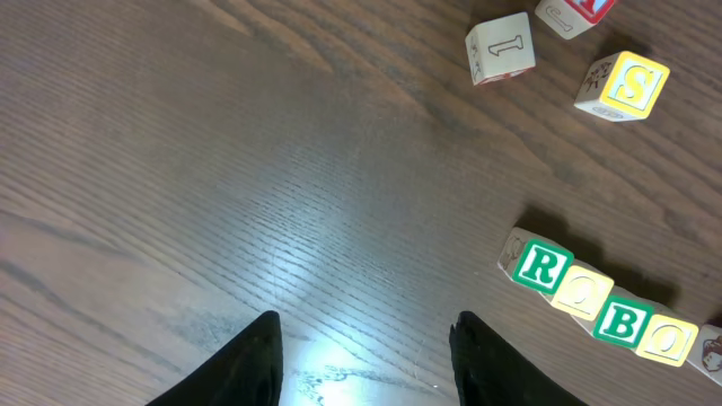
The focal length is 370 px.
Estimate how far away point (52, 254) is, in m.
0.277
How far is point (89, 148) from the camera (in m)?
0.261
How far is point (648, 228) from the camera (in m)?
0.246
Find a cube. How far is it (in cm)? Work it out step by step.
Position in the image: (625, 80)
Opposite edges: (588, 72), (654, 101)
Span in pixels = √((654 - 588)² + (101 - 72)²) = 72 px
Real span ≈ 4.0 cm
Depth = focal length · real span / span in pixels = 370 · 4.0 / 72 = 20.6 cm
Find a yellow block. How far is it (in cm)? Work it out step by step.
Position in the image: (584, 288)
Opposite edges: (561, 282), (604, 303)
Span in pixels = √((604 - 561)² + (303 - 282)²) = 48 px
Real span ≈ 3.0 cm
Depth = focal length · real span / span in pixels = 370 · 3.0 / 48 = 23.1 cm
